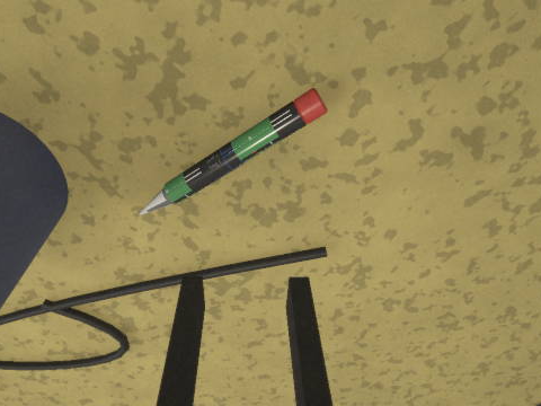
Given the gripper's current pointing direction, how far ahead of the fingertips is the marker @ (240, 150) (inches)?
3.0 inches.
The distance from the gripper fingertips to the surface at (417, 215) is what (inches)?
5.7 inches.
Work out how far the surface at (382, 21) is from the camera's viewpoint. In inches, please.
6.0 inches.
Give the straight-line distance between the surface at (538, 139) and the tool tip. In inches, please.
7.1 inches.
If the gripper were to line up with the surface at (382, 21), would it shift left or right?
Right.
